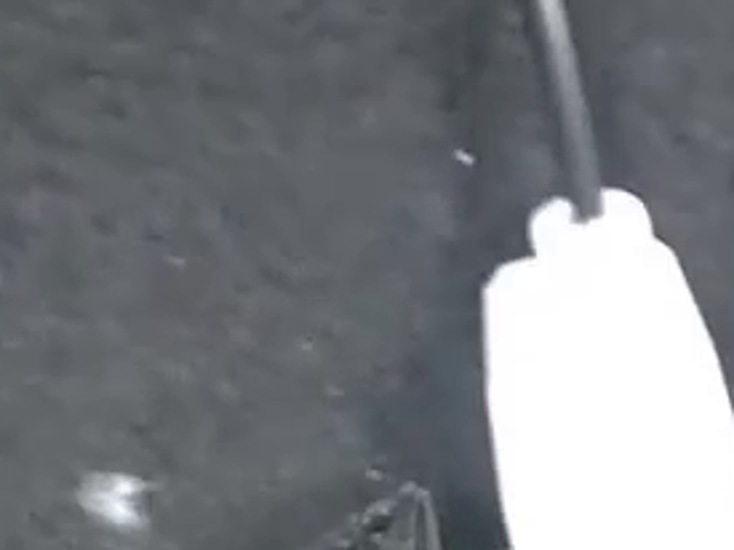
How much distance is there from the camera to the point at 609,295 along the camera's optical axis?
11.3 centimetres

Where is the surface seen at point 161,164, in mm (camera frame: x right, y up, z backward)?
(-19, 10, -120)

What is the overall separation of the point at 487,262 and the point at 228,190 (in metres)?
0.026

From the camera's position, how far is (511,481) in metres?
0.119

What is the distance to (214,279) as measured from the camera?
12.4cm

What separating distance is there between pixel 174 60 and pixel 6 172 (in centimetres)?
2.0

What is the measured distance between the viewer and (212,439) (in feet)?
0.431

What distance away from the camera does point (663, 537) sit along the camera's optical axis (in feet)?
0.352

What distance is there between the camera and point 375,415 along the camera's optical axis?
13.0 centimetres

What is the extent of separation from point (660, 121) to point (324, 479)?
52mm

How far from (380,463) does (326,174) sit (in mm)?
33

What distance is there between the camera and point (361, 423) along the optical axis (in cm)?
13.0

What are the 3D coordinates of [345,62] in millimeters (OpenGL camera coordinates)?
(-2, 20, -115)

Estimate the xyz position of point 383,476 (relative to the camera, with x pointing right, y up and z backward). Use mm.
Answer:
(2, -22, -132)

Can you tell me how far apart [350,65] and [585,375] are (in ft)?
0.118

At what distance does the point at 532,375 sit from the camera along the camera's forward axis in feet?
0.381

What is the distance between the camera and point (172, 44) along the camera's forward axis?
11.6 cm
